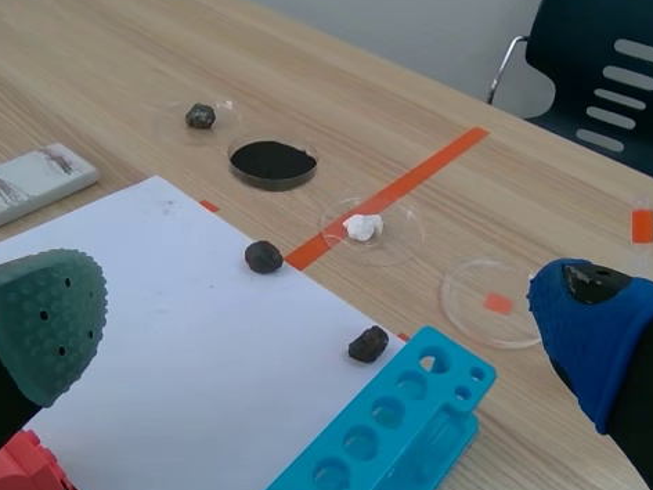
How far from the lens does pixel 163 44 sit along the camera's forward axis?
731mm

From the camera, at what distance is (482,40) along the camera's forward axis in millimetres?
1298

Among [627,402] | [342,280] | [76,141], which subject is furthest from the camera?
[76,141]

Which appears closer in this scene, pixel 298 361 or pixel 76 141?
pixel 298 361

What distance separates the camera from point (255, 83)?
0.67m

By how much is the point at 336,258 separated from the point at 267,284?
0.07 meters

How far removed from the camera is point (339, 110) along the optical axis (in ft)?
2.10

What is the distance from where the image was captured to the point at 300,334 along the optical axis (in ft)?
1.30

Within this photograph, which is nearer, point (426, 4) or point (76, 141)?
point (76, 141)

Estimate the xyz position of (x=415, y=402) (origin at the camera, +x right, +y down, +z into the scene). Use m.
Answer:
(0.046, 0.082, 0.276)

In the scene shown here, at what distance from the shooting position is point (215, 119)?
1.949 ft

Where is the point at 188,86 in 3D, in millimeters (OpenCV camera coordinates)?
(-160, -185, 654)

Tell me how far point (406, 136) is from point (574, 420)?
36.2cm

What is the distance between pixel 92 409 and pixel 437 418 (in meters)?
0.21

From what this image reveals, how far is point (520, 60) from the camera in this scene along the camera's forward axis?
132.4 centimetres

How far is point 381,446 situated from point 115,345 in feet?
0.69

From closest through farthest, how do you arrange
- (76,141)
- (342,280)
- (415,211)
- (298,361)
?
1. (298,361)
2. (342,280)
3. (415,211)
4. (76,141)

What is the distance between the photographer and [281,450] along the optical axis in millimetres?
330

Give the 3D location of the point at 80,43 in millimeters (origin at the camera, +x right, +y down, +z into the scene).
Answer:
(-310, -255, 716)

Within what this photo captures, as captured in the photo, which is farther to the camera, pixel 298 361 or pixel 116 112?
pixel 116 112

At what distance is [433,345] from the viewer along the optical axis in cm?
30.4

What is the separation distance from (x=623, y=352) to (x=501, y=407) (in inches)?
11.75

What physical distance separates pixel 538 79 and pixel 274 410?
126.4 cm
